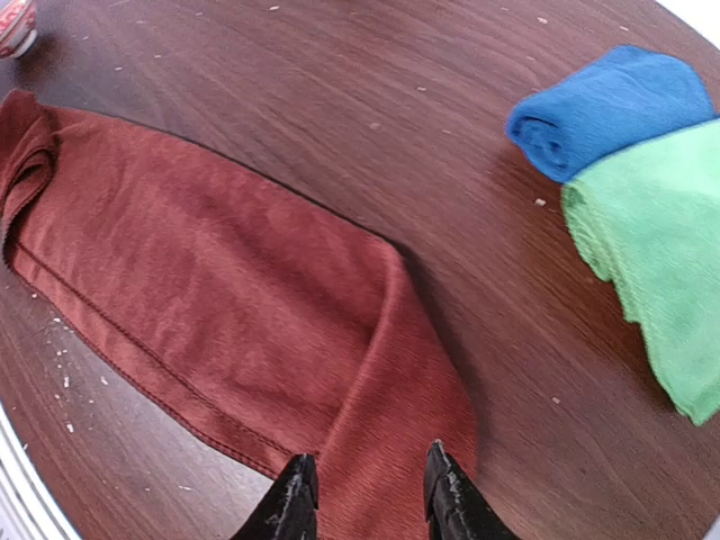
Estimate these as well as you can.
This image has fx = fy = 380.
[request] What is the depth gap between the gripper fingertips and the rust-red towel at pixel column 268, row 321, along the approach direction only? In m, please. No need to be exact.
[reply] 0.11 m
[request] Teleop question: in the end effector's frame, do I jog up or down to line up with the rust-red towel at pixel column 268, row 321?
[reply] down
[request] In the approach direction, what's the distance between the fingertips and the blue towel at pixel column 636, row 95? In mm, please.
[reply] 124 mm
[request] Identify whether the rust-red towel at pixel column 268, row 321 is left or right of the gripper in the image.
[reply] left
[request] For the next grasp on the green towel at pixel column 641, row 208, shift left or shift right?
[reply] right
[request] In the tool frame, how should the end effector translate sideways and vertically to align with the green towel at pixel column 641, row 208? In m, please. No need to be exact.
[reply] right 0.12 m / up 0.05 m
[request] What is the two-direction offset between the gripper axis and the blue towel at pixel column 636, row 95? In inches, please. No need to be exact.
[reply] right 6 in / up 4 in
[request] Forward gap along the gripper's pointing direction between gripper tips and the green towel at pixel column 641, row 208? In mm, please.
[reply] 78 mm
